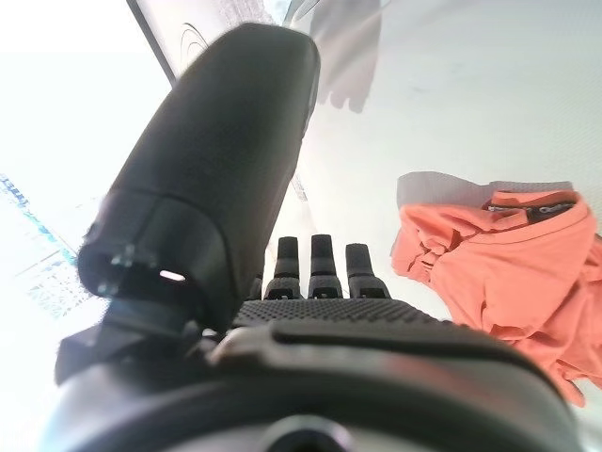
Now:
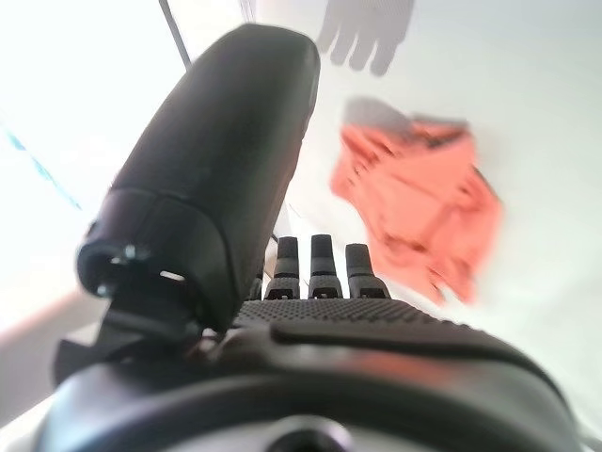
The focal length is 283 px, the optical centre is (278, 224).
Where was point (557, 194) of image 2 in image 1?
out of view
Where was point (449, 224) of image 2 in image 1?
[577, 304]
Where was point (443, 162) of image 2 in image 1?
[555, 233]
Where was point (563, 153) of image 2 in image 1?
out of view
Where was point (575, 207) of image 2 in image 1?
out of view
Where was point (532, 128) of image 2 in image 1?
out of view
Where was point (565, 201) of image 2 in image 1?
out of view
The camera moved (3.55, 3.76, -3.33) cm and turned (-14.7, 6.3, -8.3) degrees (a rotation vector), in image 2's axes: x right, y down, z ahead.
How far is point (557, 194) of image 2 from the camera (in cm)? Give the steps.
Match in image 1: out of view, so can't triangulate
Depth by eye ≈ 27.0 cm
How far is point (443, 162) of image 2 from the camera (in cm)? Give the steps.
Match in image 1: (555, 233)
Lens distortion: small
Without the rotation = (555, 233) rotated by (14.7, -6.3, 8.3) degrees = (503, 197)
Shift in x = 503 - 443 = 60 px
Pixels from centre = 503 - 278 = 225 px
Depth = (focal length × move right - pixels from centre × move ahead) / shift = (283 × 3.55 - 225 × (-3.33)) / 60 = (1004.65 - (-749.25)) / 60 = 1753.9 / 60 = 29.2 cm
